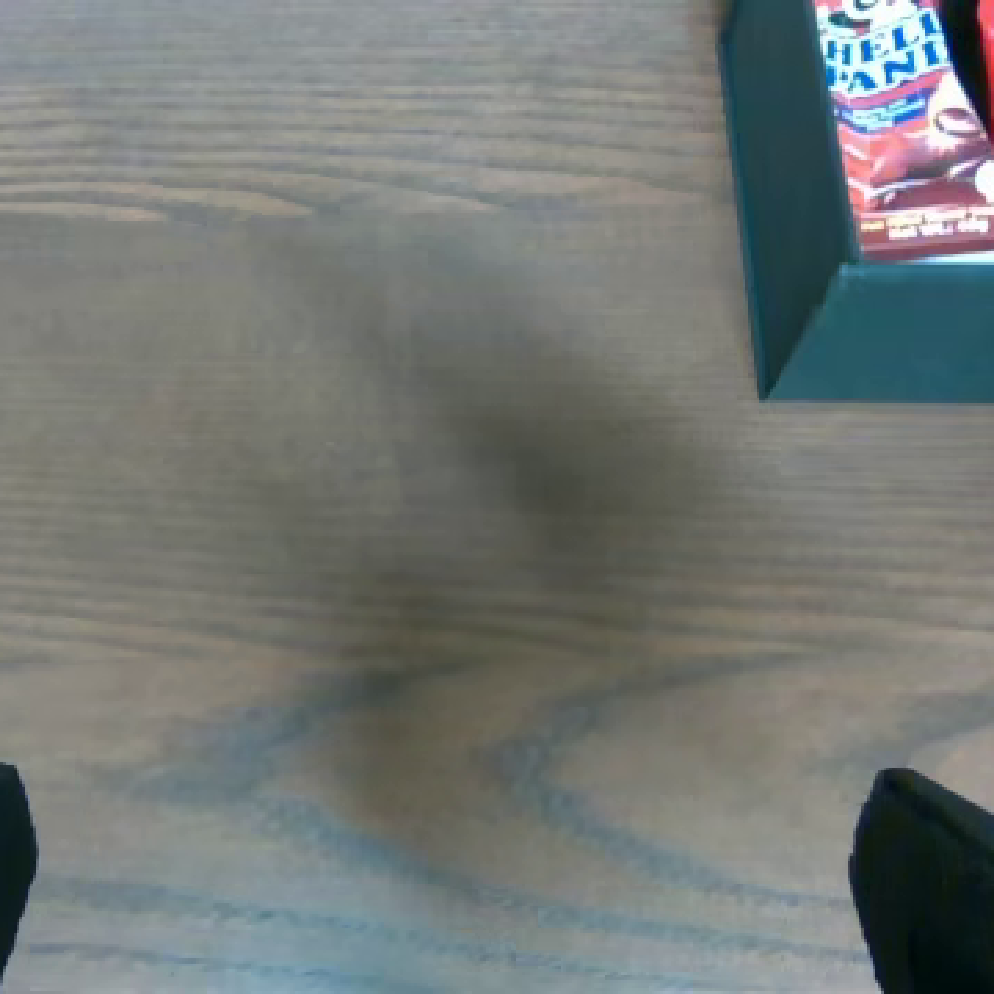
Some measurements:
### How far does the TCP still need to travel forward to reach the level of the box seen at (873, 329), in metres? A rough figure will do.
0.20 metres in the pointing direction.

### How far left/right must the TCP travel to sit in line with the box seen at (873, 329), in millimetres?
Looks like 134 millimetres right.

